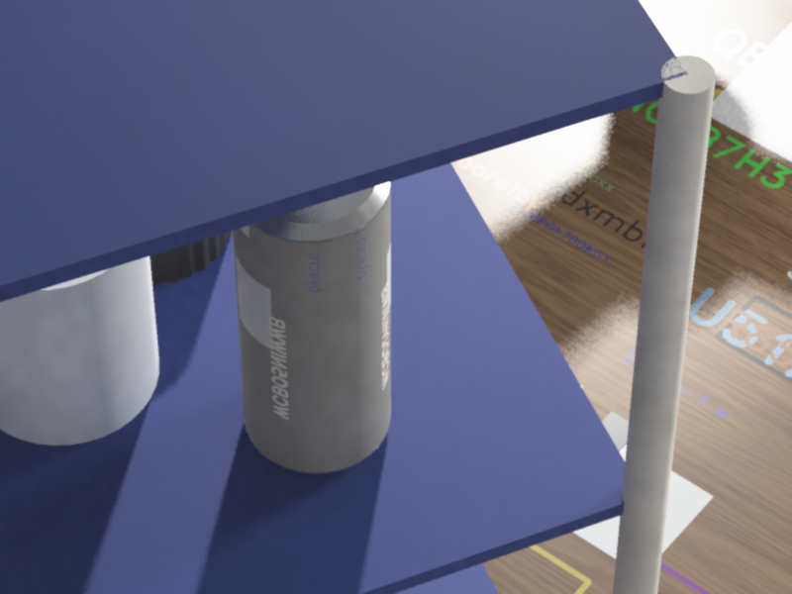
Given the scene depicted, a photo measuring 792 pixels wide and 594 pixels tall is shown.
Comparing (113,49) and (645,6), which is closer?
(113,49)

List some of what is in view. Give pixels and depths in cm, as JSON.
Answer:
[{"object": "can", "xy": [317, 332], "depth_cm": 104.7}]

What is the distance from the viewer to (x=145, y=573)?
108.5cm

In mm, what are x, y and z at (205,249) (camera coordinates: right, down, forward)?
(-72, -18, 1167)

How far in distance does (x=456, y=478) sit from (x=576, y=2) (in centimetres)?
21.9

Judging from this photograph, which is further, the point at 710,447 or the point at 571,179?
the point at 571,179

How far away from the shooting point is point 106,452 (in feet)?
3.670

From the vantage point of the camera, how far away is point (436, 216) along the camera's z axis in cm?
119.2

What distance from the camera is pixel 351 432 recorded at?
1.094 meters

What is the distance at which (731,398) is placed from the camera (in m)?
1.417

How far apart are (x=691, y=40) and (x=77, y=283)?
583 millimetres

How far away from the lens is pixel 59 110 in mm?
932

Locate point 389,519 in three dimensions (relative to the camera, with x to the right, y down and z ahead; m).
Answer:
(-0.002, 0.079, 1.100)

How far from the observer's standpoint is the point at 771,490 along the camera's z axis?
1.383m

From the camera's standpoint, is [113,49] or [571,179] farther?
[571,179]

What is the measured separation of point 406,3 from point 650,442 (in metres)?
0.196

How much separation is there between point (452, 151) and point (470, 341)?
236 millimetres

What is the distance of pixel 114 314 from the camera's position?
108.0 cm
